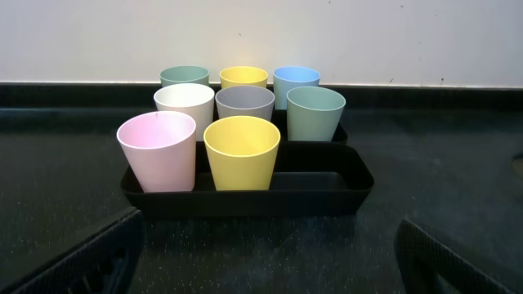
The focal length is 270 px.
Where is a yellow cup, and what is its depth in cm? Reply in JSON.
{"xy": [240, 137], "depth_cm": 29.6}
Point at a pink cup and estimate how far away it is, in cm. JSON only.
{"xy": [157, 137], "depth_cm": 29.7}
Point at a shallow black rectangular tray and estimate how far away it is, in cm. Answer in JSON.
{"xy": [322, 182], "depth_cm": 33.2}
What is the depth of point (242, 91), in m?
0.358
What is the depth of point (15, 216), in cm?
27.8
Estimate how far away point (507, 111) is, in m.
0.526
